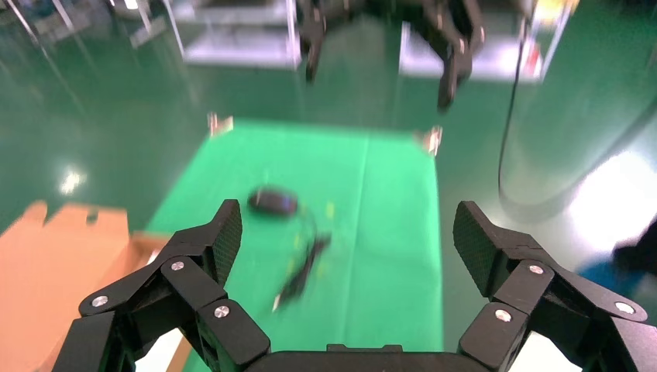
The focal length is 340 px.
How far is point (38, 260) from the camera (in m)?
0.56
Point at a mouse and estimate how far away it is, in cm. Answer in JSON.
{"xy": [270, 201], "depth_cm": 67.5}
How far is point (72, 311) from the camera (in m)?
0.50
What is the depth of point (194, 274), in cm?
10.1
